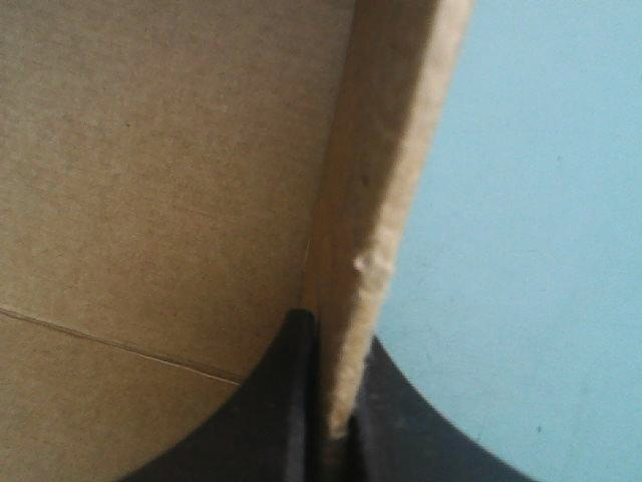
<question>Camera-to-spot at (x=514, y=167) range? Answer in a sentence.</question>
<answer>Its depth is about 32.7 cm.</answer>
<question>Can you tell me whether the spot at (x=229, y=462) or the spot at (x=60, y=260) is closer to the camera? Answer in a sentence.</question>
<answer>Pretty sure it's the spot at (x=229, y=462).</answer>
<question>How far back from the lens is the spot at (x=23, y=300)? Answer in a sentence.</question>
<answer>The spot at (x=23, y=300) sits about 18.4 cm away.</answer>
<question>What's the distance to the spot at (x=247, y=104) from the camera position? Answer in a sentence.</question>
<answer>The spot at (x=247, y=104) sits about 17.3 cm away.</answer>
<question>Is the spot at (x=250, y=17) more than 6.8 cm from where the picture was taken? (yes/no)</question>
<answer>yes</answer>
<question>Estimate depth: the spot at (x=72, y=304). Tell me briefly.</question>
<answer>Around 18.4 cm.</answer>
